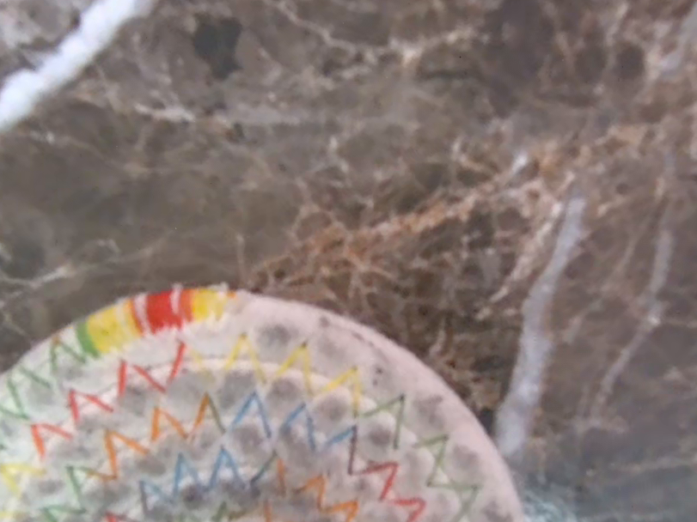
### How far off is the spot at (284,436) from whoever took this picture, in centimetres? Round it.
9 cm.

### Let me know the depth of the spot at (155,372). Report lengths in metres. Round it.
0.09 m.

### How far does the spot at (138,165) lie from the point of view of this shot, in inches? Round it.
4 in.

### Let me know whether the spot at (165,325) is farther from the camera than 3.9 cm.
Yes.

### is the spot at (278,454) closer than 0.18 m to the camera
Yes.

